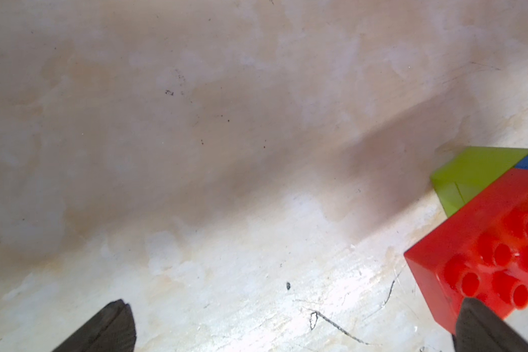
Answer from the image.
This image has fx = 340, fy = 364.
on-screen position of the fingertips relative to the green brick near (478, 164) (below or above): below
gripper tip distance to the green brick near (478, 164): 13 centimetres
